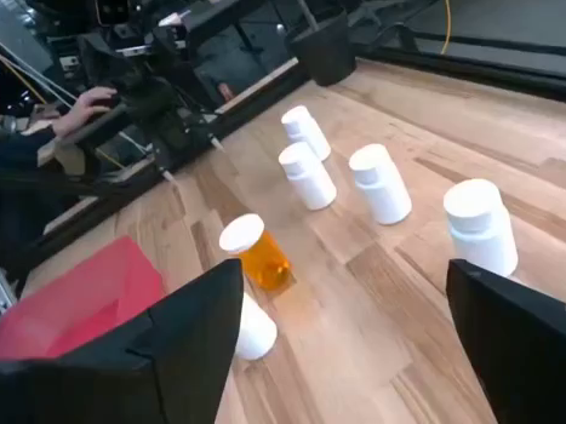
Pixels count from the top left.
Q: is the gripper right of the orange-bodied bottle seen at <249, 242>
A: Yes.
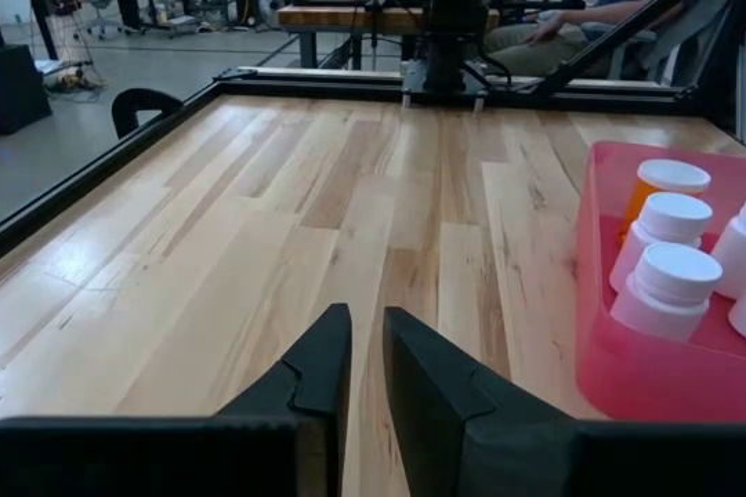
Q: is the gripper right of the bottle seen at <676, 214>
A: No.
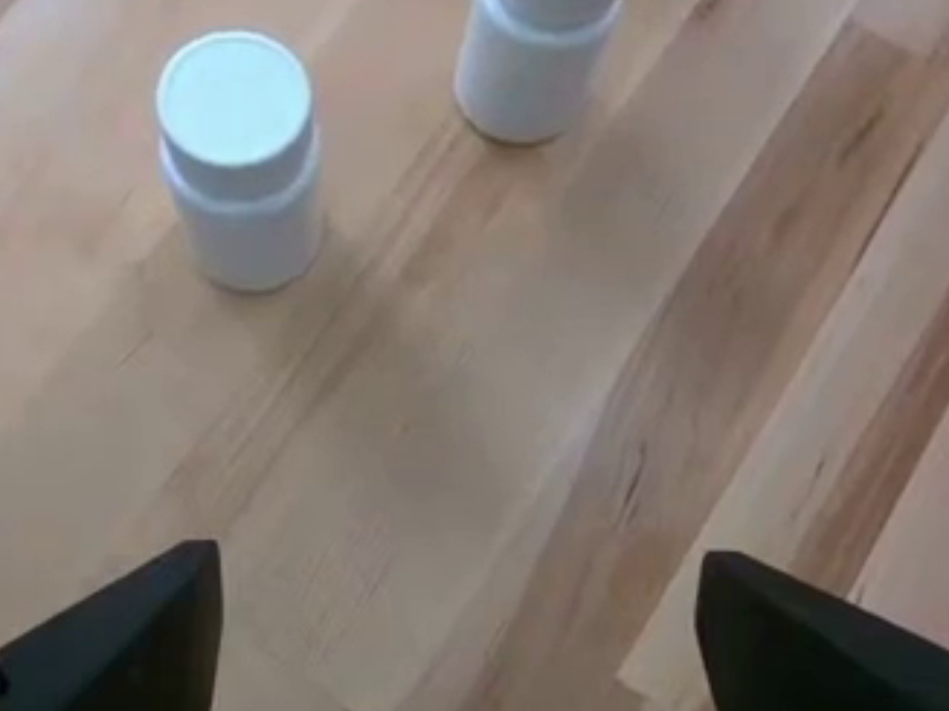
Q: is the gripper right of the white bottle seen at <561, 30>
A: No.
